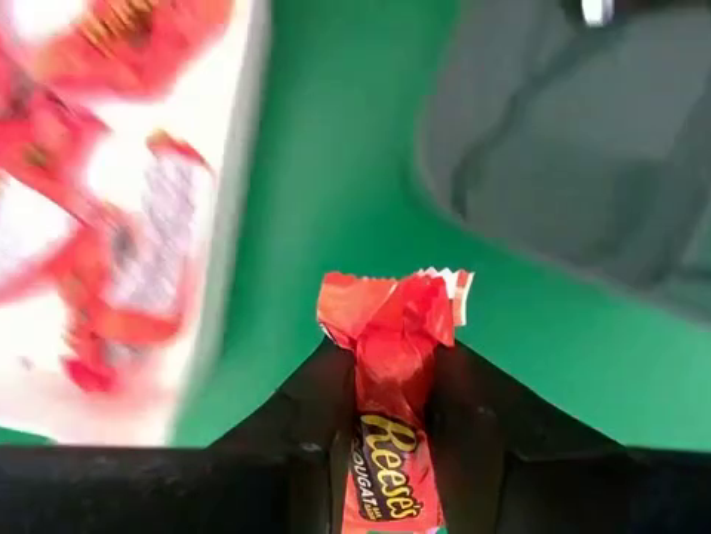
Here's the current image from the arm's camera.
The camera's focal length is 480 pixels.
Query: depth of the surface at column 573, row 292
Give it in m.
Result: 0.207 m
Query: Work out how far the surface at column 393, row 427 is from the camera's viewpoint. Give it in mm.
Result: 89 mm
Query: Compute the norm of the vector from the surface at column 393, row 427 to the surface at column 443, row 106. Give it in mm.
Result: 149 mm
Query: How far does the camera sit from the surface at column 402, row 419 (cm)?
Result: 8.9 cm
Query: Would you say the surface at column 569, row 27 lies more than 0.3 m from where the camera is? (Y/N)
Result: N
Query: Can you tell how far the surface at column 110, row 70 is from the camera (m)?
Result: 0.170 m
